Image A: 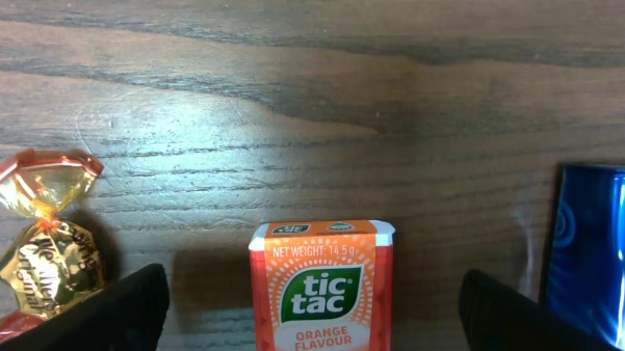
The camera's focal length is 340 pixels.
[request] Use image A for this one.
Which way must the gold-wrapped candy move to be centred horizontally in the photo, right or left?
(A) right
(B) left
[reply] A
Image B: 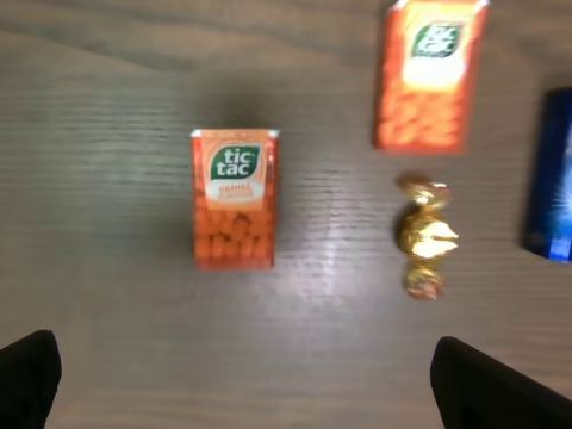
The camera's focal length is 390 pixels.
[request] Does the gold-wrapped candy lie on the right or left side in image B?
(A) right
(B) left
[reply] A
